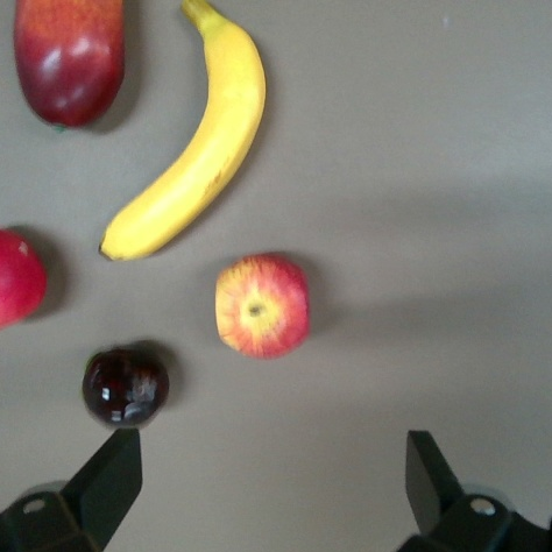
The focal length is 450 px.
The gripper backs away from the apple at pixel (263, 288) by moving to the right.
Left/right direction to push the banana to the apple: right.
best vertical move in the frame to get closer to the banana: up
